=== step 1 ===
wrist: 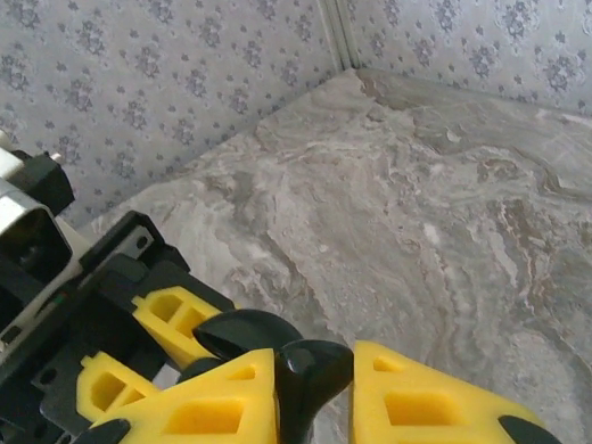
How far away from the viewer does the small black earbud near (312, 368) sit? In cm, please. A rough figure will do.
9 centimeters
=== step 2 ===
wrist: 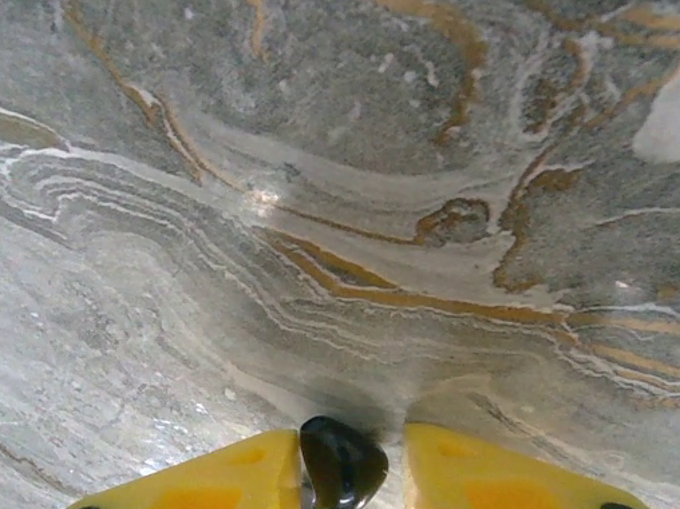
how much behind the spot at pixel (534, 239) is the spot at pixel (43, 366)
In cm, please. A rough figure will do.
5 centimeters
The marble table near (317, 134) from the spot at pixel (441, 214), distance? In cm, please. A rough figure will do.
2 centimeters
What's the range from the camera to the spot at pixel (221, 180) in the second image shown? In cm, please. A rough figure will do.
7 centimeters
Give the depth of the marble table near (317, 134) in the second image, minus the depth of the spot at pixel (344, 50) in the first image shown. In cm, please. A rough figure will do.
-79 centimeters
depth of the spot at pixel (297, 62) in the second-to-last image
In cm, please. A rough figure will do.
83 centimeters
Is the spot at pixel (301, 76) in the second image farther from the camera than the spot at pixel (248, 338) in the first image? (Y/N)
N
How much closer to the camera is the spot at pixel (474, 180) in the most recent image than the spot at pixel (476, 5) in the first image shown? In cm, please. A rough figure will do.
51 centimeters
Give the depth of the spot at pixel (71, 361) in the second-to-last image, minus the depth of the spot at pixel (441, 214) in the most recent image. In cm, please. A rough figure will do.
10 centimeters
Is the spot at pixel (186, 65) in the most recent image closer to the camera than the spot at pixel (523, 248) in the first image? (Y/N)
Y
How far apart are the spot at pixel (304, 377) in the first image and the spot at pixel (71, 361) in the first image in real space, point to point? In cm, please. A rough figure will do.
12 centimeters
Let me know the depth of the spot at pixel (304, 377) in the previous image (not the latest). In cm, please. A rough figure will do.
9 centimeters
